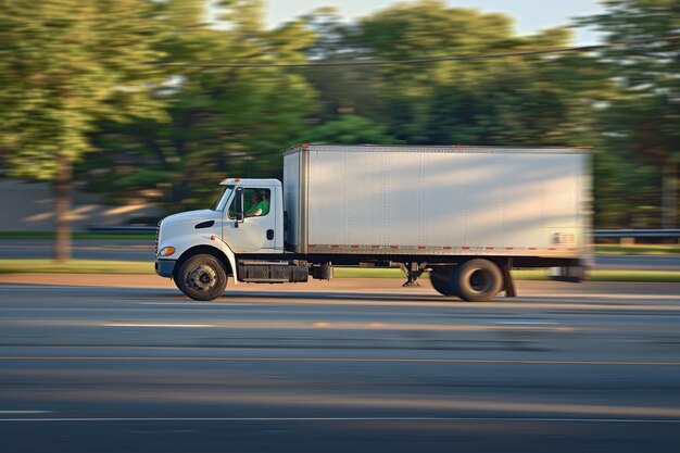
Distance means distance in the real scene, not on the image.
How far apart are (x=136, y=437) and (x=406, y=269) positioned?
12974mm

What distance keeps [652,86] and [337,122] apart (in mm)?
13360

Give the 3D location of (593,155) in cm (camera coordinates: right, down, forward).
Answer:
(1122, -312, 4612)

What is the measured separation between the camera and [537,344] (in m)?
13.7

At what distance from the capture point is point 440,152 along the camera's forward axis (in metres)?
20.2

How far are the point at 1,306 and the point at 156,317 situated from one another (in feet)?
10.8

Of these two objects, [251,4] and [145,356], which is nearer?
[145,356]

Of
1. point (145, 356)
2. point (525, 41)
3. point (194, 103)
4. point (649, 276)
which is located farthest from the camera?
point (525, 41)

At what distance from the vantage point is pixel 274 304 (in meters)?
19.1

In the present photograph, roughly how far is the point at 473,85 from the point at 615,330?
32.0m

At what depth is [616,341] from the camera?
14297 mm

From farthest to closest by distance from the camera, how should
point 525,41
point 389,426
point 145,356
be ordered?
point 525,41 > point 145,356 > point 389,426

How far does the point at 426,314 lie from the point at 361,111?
33096 millimetres

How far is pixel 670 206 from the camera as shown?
169 ft

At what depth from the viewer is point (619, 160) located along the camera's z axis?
4697 cm

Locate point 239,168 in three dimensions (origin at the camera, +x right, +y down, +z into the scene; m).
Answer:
(-4.30, -2.46, 44.62)

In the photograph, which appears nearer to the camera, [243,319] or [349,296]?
[243,319]

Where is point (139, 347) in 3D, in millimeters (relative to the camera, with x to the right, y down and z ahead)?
(-2451, 1475, 12758)

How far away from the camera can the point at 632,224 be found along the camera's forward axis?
53.8 m

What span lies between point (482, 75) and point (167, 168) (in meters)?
14.7

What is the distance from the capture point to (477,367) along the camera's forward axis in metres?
11.5

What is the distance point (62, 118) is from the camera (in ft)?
78.5

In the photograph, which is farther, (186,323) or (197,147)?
(197,147)
